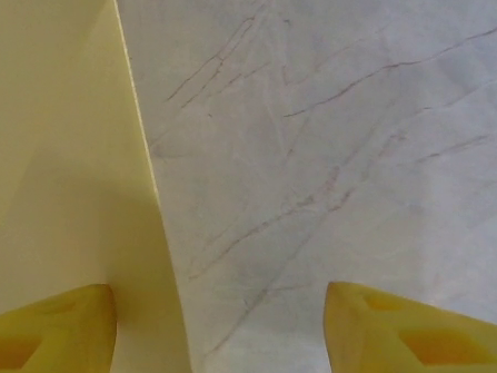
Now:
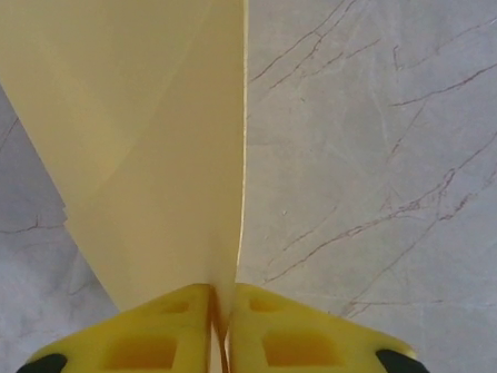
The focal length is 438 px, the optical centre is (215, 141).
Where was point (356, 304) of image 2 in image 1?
[268, 291]
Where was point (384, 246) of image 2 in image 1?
[287, 238]
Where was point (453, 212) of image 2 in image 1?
[340, 203]
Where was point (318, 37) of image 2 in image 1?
[219, 61]
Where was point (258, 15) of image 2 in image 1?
[167, 43]
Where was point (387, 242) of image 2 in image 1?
[289, 234]
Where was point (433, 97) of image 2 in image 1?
[316, 108]
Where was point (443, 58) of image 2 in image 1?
[322, 75]
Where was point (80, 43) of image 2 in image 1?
[6, 74]
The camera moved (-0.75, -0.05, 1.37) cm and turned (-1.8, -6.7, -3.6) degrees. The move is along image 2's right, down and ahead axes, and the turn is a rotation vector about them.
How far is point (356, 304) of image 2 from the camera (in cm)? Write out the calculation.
Match in image 1: (268, 291)
Lens distortion: small
Without the rotation = (268, 291) rotated by (1.8, 6.7, 3.6) degrees = (311, 283)
Shift in x = 311 - 356 = -45 px
Pixels from centre = 311 - 215 = 96 px
Depth = (focal length * move right - pixels from centre * move ahead) / shift = (438 * (-0.75) - 96 * 1.37) / (-45) = (-328.5 - 131.52) / (-45) = -460.02 / (-45) = 10.2 cm
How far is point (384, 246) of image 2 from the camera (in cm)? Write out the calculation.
Match in image 1: (287, 238)
Lens distortion: small
Without the rotation = (287, 238) rotated by (1.8, 6.7, 3.6) degrees = (334, 232)
Shift in x = 334 - 384 = -50 px
Pixels from centre = 334 - 215 = 119 px
Depth = (focal length * move right - pixels from centre * move ahead) / shift = (438 * (-0.75) - 119 * 1.37) / (-50) = (-328.5 - 163.03) / (-50) = -491.53 / (-50) = 9.8 cm
